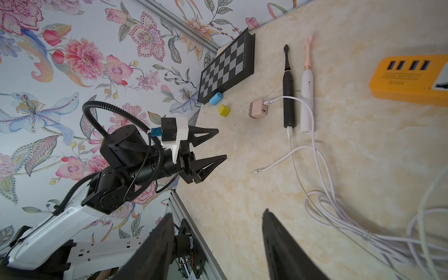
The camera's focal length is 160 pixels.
Prompt: Does the pink wall adapter near (x=257, y=108) have a width larger than 2.5 cm?
Response: yes

Prompt: Which is the more faraway one, the pink wall adapter near (x=257, y=108) or the yellow block near (x=223, y=110)?
Response: the yellow block

